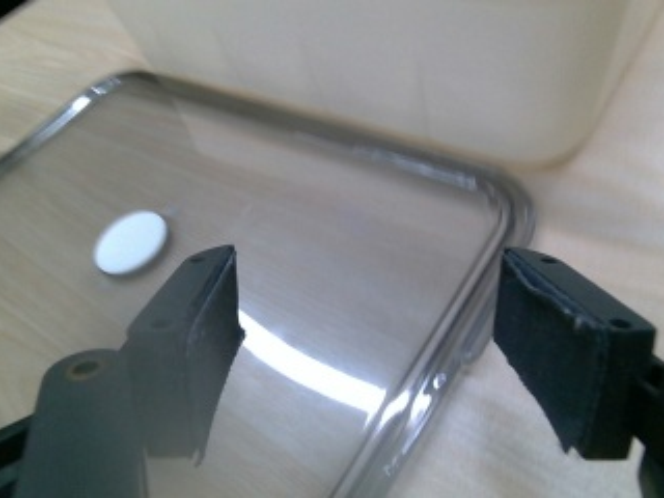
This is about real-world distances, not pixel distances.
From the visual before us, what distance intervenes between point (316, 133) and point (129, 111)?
14.1 cm

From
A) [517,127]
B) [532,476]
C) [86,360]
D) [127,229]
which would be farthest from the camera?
[127,229]

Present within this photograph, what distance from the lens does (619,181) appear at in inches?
6.70

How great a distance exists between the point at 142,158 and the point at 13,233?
8.0 cm

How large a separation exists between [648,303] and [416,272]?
0.240 ft

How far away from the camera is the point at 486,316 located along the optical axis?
0.151 metres

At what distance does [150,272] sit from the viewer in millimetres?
200

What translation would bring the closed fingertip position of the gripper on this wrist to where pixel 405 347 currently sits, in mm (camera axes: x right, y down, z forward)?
(17, 27, 39)

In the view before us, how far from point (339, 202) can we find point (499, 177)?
2.64 inches

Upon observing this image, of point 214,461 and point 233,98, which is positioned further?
point 233,98

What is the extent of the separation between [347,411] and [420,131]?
0.395 feet

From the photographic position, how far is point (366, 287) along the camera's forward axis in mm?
169

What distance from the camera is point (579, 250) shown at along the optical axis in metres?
0.157

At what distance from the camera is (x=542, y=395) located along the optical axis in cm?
8.4

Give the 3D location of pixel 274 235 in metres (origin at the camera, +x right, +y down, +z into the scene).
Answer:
(-0.025, -0.006, 0.195)

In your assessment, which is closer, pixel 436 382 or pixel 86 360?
pixel 86 360

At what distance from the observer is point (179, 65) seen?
27.4cm

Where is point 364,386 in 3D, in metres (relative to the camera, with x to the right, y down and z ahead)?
(0.010, 0.045, 0.147)

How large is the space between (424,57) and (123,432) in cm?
15.3

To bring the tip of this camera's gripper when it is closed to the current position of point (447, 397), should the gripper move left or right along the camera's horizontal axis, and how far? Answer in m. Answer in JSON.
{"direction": "right", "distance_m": 0.028}

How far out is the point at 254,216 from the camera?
20.5 centimetres

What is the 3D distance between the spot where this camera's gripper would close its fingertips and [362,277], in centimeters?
6.0

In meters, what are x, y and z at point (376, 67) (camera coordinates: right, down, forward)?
(0.018, -0.072, 0.180)

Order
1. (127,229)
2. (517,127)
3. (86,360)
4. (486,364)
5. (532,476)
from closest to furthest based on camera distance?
(86,360) → (532,476) → (486,364) → (517,127) → (127,229)

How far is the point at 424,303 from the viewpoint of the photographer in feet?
0.522

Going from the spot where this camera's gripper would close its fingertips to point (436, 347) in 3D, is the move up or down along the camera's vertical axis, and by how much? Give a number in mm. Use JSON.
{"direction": "down", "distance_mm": 26}

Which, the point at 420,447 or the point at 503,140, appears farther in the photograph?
the point at 503,140
